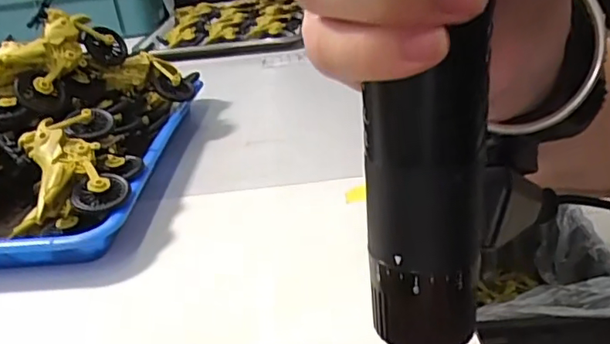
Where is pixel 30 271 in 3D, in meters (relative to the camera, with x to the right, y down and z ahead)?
(-0.175, 0.063, 0.364)

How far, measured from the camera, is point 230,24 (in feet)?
2.906

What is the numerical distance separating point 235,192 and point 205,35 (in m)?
0.452

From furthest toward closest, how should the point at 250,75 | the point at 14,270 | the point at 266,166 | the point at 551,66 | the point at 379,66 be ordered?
the point at 250,75
the point at 266,166
the point at 14,270
the point at 551,66
the point at 379,66

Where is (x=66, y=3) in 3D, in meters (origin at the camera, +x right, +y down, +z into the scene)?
(-0.382, -0.269, 0.919)

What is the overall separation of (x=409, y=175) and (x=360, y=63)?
3.5cm

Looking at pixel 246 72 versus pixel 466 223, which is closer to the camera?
pixel 466 223

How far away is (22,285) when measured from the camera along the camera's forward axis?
356mm

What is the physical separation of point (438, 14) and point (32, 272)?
12.75 inches

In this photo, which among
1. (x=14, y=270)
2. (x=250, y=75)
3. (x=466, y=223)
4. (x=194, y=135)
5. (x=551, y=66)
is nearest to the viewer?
(x=466, y=223)

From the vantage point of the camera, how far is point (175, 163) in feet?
1.611

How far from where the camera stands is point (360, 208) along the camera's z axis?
0.406m

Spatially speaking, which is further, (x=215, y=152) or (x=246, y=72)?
(x=246, y=72)

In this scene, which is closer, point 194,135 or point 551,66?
point 551,66

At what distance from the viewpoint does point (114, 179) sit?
1.262 ft

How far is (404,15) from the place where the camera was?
0.134m

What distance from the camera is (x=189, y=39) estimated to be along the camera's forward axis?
0.819 meters

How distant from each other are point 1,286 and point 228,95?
35.6 centimetres

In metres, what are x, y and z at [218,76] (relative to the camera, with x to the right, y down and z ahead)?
(-0.112, -0.124, 0.746)

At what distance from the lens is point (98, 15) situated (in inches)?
37.00

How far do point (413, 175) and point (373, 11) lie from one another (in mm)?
47

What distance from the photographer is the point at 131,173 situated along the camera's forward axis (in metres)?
0.408

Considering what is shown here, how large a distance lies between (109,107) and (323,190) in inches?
7.79
